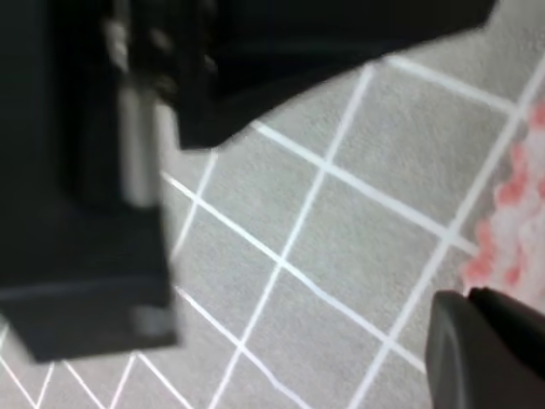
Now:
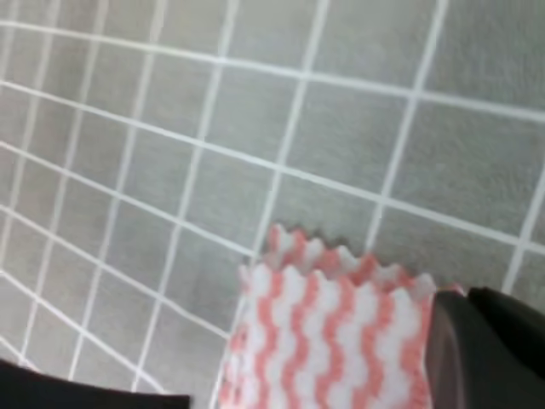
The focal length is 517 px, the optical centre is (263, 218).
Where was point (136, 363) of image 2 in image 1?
[323, 154]
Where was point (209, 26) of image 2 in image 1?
out of view
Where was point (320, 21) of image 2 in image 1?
out of view
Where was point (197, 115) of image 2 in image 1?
out of view
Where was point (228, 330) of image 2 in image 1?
[517, 100]
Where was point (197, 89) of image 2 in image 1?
out of view
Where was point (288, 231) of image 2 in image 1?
out of view
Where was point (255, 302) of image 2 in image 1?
out of view
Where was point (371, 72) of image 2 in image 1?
out of view
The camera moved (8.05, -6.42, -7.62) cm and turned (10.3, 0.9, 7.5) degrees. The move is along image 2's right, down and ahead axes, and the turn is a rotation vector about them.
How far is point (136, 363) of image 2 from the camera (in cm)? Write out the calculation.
Match in image 1: (323, 154)
Lens distortion: small
Without the rotation = (323, 154) rotated by (-10.3, -0.9, -7.5) degrees = (312, 240)
Parallax in x = 312 - 136 = 176 px
Pixels from centre = 312 - 263 = 49 px
Depth = (focal length * move right - pixels from centre * move ahead) / parallax = (517 * 8.05 - 49 * (-7.62)) / 176 = (4161.85 - (-373.38)) / 176 = 4535.23 / 176 = 25.8 cm
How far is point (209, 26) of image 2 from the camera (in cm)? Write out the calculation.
Match in image 1: out of view, so can't triangulate
Depth by eye ≈ 24.5 cm
